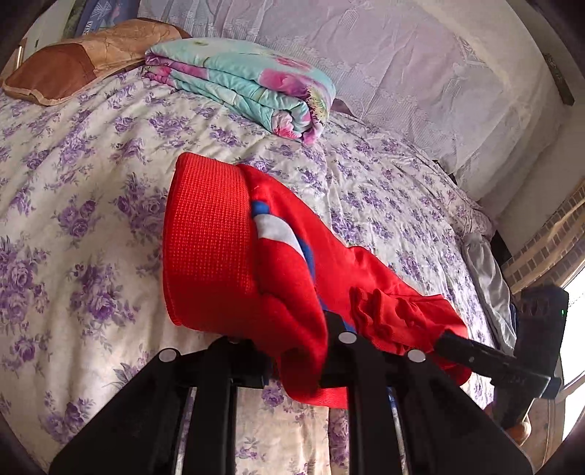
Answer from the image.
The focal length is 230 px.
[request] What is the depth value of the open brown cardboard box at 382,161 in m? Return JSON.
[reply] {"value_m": null}
